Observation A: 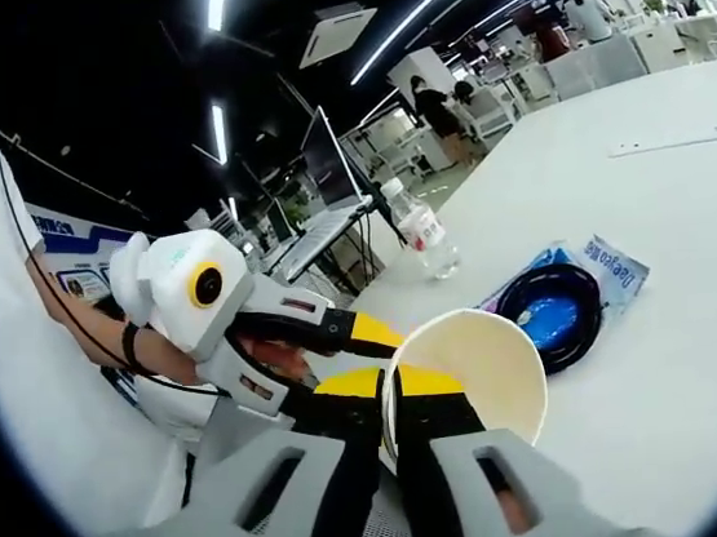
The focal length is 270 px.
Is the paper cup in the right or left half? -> right
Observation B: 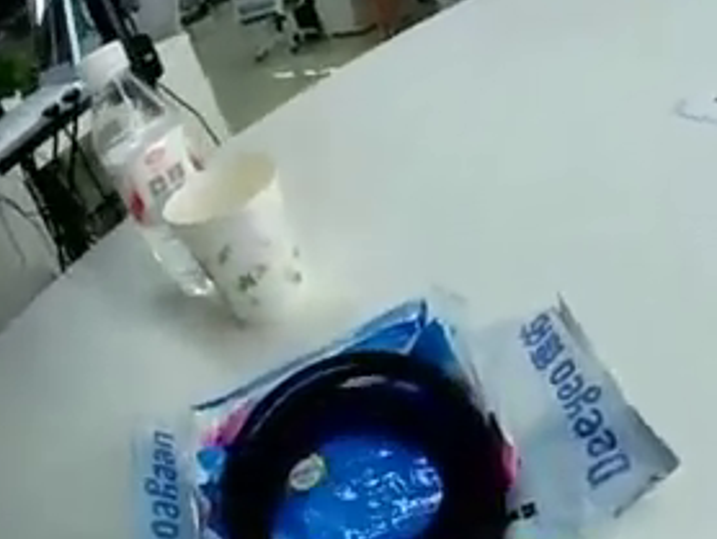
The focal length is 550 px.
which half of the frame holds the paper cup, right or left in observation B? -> left
